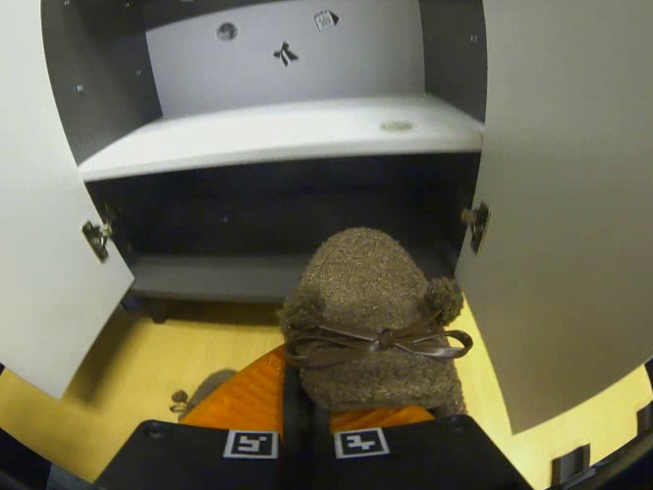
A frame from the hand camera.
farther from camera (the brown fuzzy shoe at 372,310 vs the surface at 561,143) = surface at 561,143
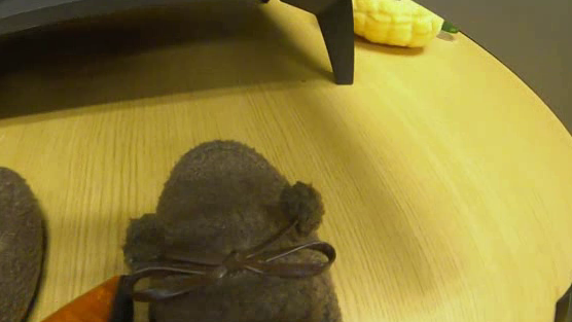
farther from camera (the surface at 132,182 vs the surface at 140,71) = surface at 140,71
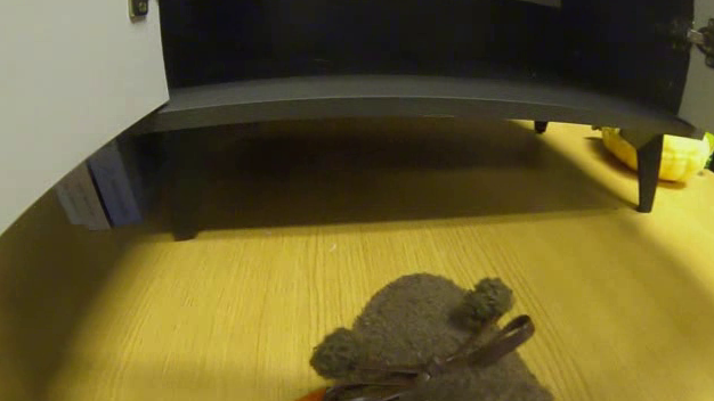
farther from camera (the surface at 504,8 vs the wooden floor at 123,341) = surface at 504,8
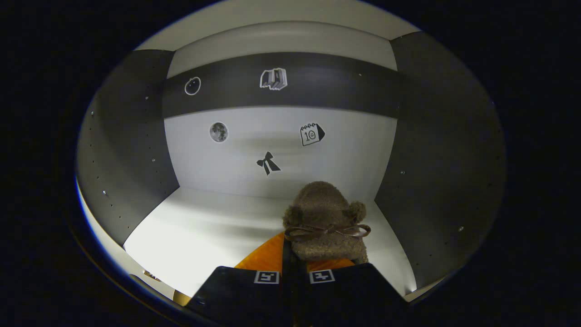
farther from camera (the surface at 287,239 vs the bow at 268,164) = bow at 268,164
